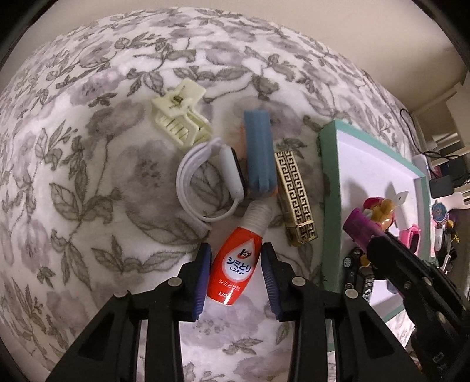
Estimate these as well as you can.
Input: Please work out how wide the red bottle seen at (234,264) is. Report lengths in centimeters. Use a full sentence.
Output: The physical width of the red bottle seen at (234,264) comes out to 2.4 cm.
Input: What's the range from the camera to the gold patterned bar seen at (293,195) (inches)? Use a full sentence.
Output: Looking through the camera, the gold patterned bar seen at (293,195) is about 5.5 in away.
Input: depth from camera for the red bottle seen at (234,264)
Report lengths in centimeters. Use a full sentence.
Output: In this image, the depth of the red bottle seen at (234,264) is roughly 10.6 cm.
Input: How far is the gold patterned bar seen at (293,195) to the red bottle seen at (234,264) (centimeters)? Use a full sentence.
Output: The real-world distance between the gold patterned bar seen at (293,195) and the red bottle seen at (234,264) is approximately 7.2 cm.
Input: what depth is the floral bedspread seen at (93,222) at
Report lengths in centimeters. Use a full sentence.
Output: In this image, the depth of the floral bedspread seen at (93,222) is roughly 11.5 cm.
